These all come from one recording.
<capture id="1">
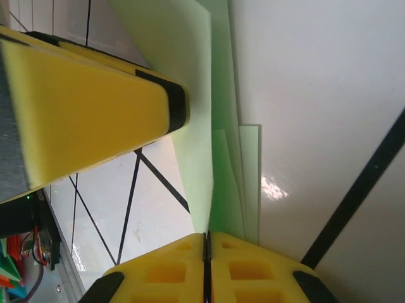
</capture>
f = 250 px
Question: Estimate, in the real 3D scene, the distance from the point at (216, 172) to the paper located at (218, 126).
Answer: Somewhere around 0.017 metres.

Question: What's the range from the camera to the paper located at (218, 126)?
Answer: 0.090 metres.

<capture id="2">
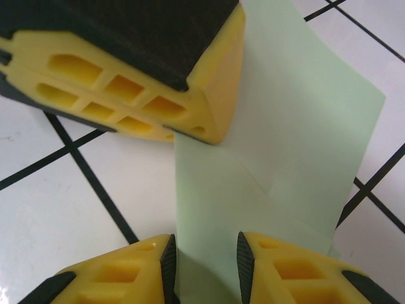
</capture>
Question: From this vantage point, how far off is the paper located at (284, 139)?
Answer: The paper located at (284, 139) sits about 0.127 metres away.

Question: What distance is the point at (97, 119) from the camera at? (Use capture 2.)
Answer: The point at (97, 119) sits about 0.074 metres away.

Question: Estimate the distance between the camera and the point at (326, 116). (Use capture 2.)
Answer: Estimated at 0.138 metres.

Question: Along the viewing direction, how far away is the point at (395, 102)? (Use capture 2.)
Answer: Its depth is about 0.149 metres.

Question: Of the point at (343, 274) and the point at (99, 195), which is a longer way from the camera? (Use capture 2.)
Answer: The point at (99, 195) sits farther back.

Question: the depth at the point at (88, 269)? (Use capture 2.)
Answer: It's about 0.066 metres away.

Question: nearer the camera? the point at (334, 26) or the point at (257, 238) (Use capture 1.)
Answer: Pretty sure it's the point at (334, 26).

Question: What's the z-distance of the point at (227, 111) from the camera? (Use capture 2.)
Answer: 0.080 metres from the camera.

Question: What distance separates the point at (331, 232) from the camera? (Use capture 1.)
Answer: That's 0.068 metres.

